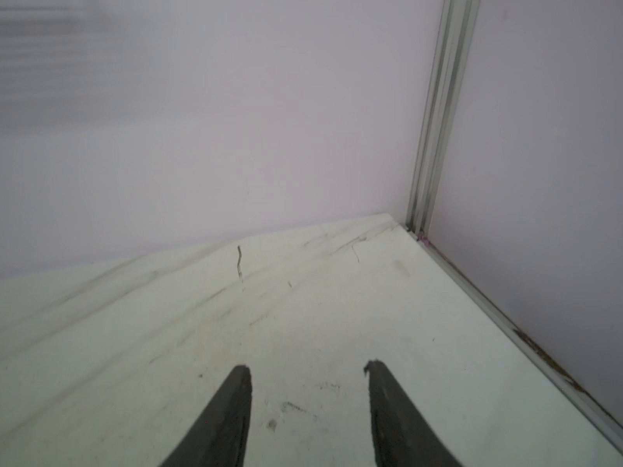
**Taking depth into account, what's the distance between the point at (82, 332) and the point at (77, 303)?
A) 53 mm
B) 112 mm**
A

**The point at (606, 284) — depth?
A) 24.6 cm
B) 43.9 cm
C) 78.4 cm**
A

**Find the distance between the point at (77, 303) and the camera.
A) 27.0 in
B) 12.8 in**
B

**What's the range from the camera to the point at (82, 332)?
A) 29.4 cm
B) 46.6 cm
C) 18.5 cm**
A

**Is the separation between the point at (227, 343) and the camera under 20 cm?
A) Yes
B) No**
B

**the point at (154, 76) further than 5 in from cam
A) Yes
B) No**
A

